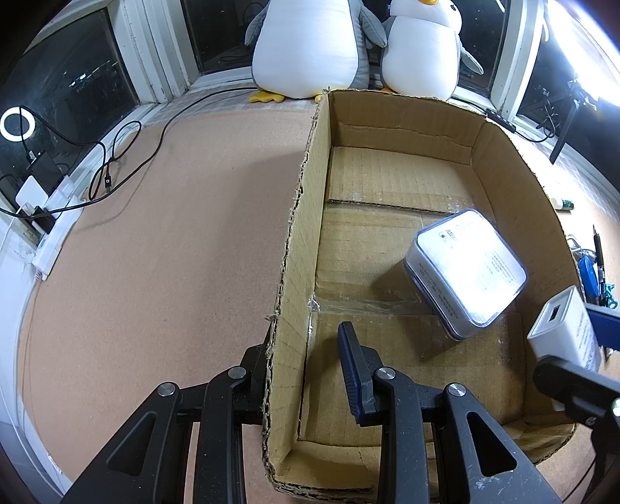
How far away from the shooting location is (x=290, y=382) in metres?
0.092

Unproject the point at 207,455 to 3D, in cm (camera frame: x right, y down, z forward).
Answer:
(-2.7, 5.0, 4.3)

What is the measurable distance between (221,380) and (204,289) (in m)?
0.096

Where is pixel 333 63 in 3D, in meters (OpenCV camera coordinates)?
(0.028, -0.268, 0.236)

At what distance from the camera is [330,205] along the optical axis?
177 millimetres

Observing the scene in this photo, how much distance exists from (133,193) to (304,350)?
0.265 meters

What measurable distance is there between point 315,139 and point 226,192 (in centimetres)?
10.3

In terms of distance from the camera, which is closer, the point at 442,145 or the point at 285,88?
the point at 442,145

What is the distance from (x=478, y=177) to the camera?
7.37 inches

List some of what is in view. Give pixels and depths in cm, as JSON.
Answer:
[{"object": "cardboard box", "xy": [298, 271], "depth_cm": 10.6}]

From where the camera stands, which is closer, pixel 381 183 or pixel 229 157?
pixel 381 183

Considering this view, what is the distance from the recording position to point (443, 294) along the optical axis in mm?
116

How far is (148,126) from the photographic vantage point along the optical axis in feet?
1.053

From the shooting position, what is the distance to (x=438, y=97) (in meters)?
0.257

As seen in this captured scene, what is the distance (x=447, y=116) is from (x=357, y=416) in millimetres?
242

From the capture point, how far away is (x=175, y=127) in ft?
0.946

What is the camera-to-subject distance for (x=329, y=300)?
14.2 centimetres

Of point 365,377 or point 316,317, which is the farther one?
point 316,317
